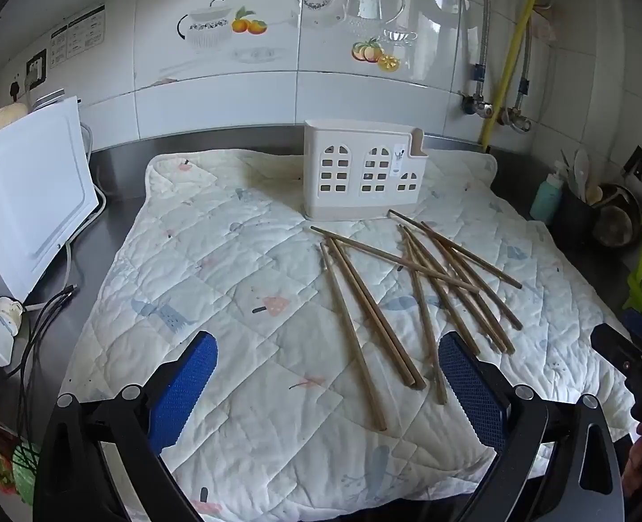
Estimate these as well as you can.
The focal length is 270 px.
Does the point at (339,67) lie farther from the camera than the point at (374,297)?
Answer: yes
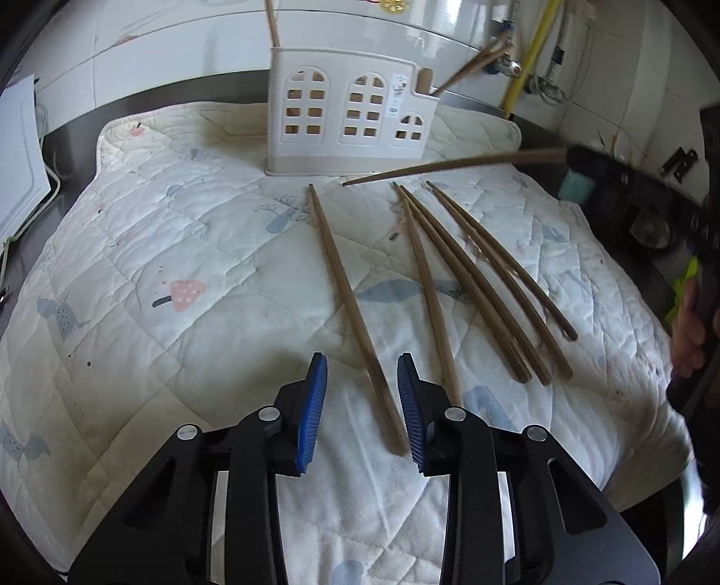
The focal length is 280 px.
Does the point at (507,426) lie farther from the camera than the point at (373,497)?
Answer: yes
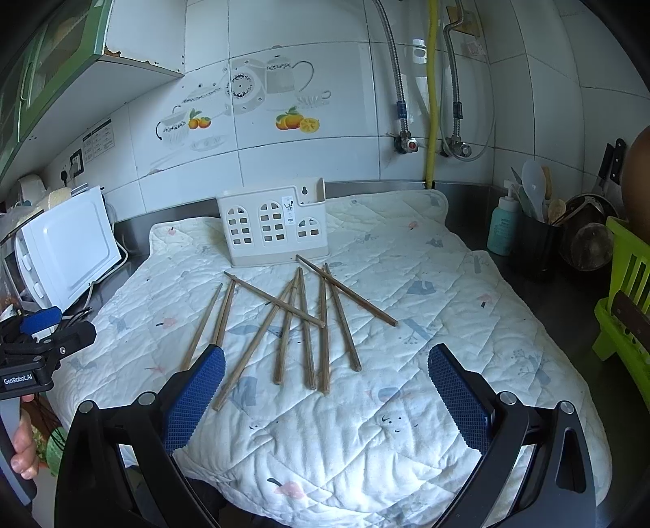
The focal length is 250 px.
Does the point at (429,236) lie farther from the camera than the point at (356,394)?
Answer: yes
